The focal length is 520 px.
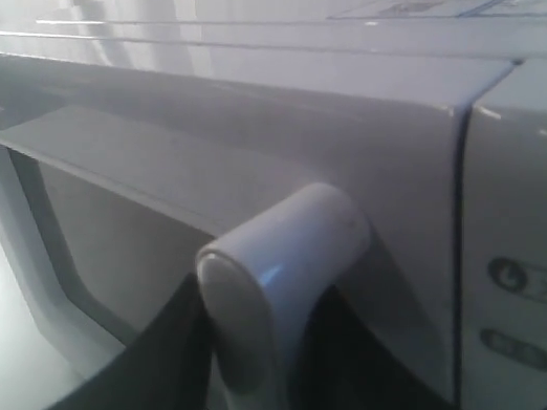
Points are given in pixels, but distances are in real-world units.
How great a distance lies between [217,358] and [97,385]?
3.5 cm

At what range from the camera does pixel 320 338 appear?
94 millimetres

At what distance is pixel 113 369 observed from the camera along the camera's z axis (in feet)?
0.254

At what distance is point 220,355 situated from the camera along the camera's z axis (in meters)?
0.103

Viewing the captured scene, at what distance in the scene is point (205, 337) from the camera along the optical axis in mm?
102

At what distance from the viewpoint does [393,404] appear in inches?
2.85

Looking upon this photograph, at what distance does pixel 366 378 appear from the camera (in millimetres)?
79

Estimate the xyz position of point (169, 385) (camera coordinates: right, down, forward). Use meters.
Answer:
(-0.015, 0.026, 0.075)

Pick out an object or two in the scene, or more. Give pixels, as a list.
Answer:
- handle (274,284)

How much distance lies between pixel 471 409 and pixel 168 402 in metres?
0.065

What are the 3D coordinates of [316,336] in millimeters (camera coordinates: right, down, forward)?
(8, 24, 96)

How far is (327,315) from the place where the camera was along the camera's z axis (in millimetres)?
98

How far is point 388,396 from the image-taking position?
0.074 meters
